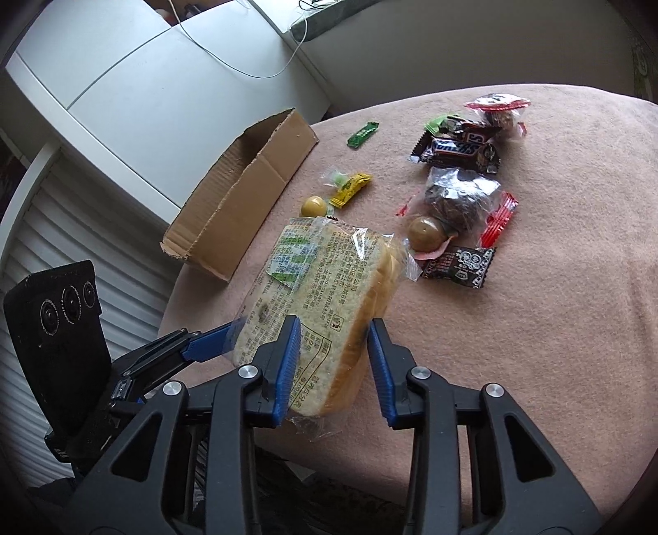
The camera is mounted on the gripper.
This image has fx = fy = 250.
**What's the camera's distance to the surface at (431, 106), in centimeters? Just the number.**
25.3

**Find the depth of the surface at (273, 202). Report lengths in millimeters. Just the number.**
310

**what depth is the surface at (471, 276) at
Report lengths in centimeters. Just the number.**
13.1

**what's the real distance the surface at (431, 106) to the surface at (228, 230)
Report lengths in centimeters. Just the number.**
28.5

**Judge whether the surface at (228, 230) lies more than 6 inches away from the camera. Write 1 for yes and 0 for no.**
1

